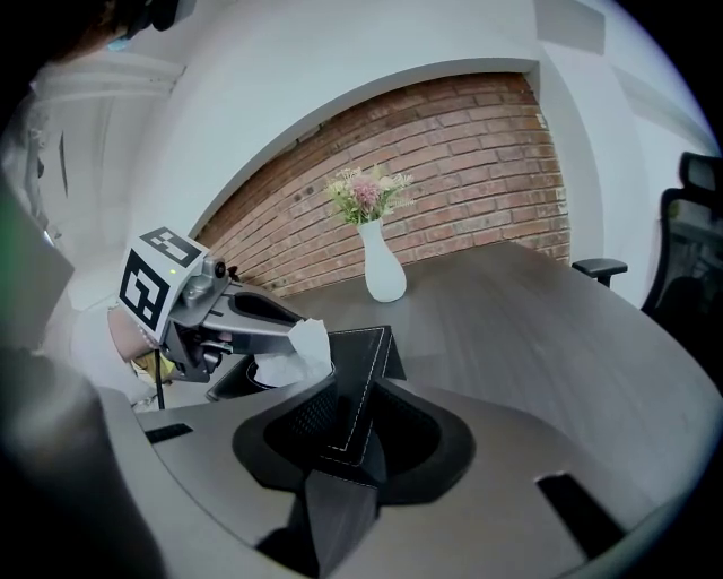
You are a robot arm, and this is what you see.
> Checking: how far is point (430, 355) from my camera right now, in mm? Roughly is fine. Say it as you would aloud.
Two hundred thirty-six millimetres.
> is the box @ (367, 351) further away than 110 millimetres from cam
Yes.
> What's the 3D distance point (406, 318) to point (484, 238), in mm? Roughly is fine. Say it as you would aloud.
Five hundred twenty-five millimetres.
